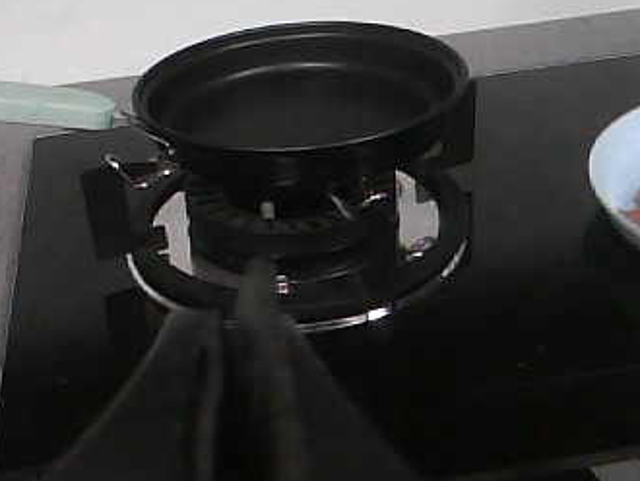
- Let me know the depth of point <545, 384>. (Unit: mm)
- 402 mm.
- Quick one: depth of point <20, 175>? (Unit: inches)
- 23.3 in.
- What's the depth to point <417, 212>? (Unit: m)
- 0.504 m.
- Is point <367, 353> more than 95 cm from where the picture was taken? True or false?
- False.
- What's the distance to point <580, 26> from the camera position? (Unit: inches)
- 30.1 in.
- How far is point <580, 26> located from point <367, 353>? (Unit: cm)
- 44.5 cm.
